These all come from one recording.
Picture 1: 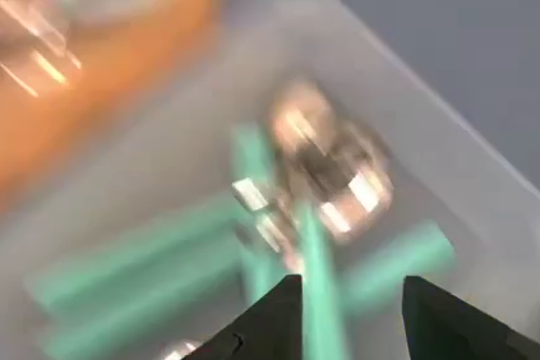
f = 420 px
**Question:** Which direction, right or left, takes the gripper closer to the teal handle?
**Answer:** Left

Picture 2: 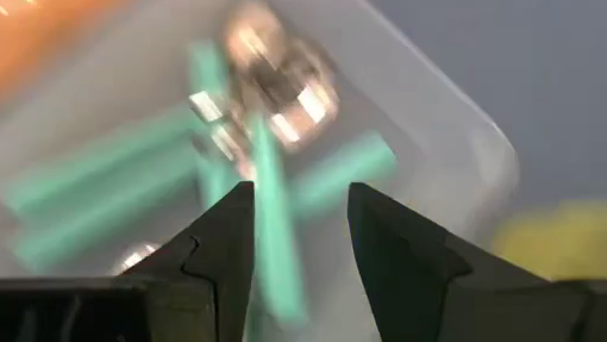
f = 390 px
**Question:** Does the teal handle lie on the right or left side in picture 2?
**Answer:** Left

